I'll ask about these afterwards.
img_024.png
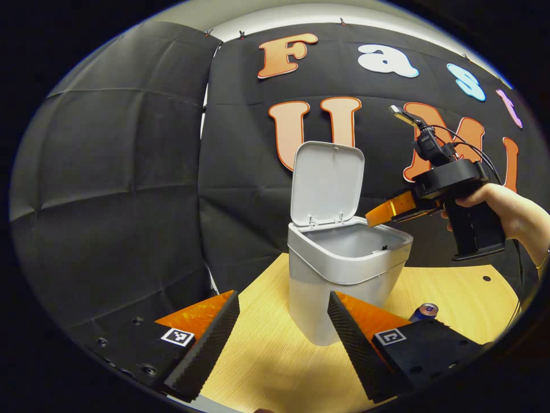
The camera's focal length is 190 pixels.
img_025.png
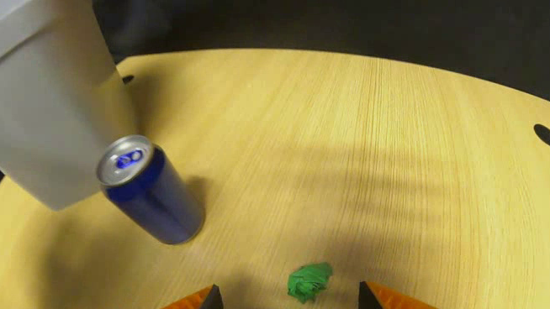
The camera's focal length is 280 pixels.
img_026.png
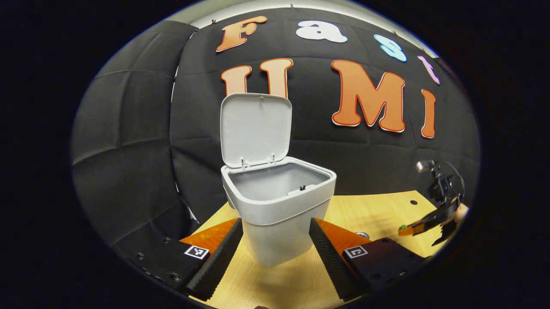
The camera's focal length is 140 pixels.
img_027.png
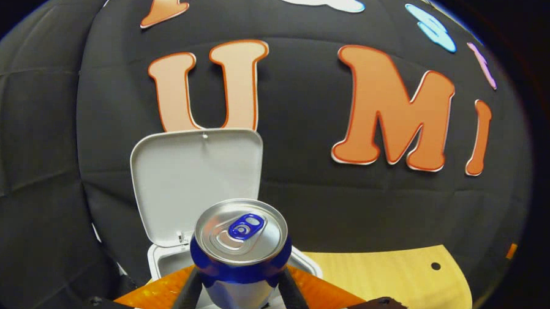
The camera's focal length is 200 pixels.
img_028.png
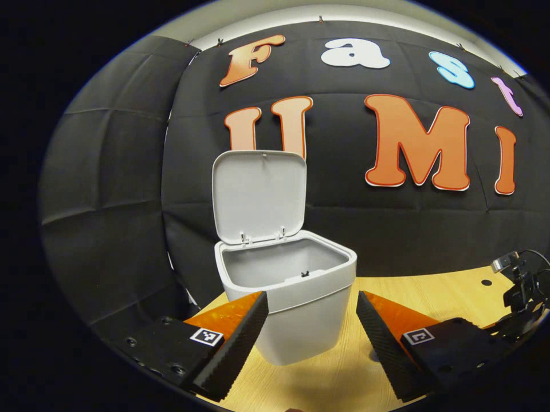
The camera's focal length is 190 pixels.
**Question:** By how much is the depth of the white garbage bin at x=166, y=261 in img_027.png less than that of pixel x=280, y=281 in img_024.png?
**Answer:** 14.3 inches

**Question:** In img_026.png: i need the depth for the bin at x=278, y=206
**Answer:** 7.6 inches

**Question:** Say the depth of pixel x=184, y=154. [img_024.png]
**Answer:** 25.3 inches

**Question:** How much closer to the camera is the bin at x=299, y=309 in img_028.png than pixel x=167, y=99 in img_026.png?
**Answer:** 10.7 inches

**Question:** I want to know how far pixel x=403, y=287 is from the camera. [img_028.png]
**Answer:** 17.9 inches

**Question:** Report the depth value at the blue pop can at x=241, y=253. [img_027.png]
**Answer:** 3.5 inches

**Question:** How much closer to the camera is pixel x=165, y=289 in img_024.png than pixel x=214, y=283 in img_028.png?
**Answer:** 7.0 inches

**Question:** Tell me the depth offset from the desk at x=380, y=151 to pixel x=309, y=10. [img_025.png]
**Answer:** 8.1 inches

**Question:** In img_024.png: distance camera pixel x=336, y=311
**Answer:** 4.3 inches

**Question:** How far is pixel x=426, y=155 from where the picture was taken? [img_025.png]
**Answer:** 11.2 inches

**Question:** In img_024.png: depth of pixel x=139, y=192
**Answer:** 19.3 inches

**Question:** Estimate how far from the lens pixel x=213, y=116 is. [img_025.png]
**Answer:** 15.4 inches

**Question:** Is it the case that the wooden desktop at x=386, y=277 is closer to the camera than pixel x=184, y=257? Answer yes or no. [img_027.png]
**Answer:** No

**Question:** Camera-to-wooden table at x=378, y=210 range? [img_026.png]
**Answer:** 17.5 inches

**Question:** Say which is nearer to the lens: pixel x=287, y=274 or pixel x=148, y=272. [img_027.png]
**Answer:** Pixel x=287, y=274

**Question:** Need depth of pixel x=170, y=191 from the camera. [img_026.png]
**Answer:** 21.5 inches

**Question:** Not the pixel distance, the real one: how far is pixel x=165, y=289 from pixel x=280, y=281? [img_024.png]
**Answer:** 18.2 inches

